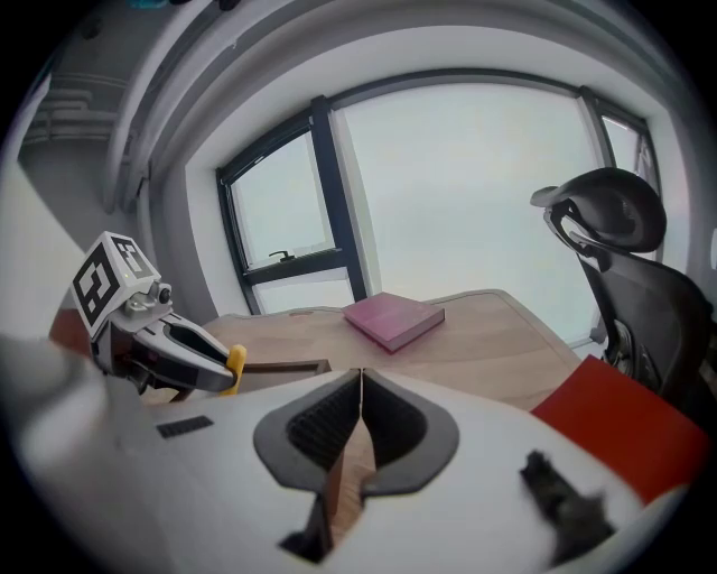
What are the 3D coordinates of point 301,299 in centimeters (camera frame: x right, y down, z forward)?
(-40.1, 9.4, 110.3)

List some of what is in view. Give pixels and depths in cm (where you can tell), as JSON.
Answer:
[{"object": "red book", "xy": [629, 432]}, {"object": "pink book", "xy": [393, 318], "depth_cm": 36.6}]

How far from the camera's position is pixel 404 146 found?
0.69 metres

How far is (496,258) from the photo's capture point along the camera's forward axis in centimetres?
73.5

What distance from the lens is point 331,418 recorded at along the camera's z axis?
0.229 feet

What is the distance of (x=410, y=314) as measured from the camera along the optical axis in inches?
14.46

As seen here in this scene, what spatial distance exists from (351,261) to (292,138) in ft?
2.66

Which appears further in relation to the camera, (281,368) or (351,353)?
(351,353)

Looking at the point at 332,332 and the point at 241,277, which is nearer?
the point at 332,332

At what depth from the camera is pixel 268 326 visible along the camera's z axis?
1.846 ft

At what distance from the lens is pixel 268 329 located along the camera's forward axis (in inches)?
21.45

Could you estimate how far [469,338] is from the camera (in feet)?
0.92

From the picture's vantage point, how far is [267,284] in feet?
3.77

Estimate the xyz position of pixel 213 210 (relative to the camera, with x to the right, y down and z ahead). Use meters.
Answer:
(-1.065, -0.546, 0.927)

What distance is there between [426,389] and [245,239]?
4.683 ft

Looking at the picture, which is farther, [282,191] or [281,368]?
[282,191]

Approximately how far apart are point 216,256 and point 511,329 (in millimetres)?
1504

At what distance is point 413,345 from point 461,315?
152 millimetres
